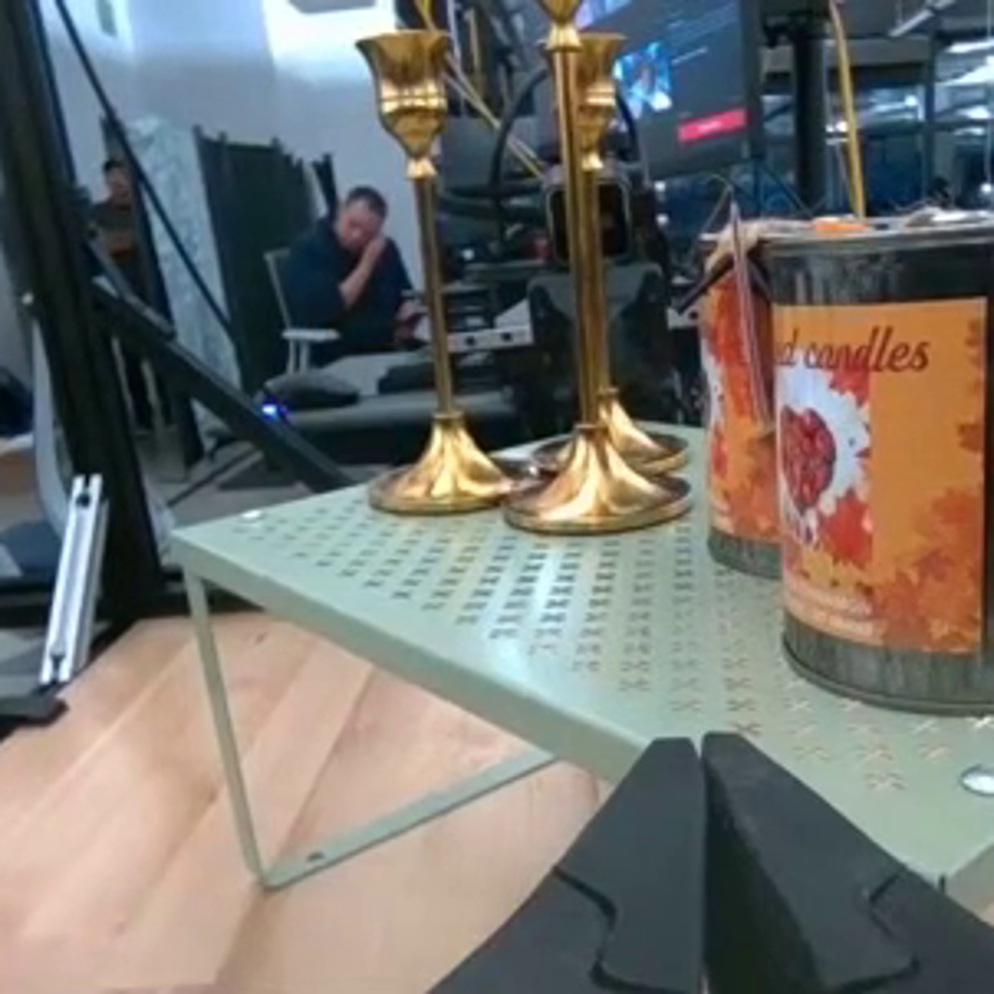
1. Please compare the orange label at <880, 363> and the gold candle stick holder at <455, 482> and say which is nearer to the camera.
The orange label.
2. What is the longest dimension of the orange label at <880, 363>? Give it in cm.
5.7 cm.
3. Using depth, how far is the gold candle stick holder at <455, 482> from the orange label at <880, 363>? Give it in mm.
242 mm.
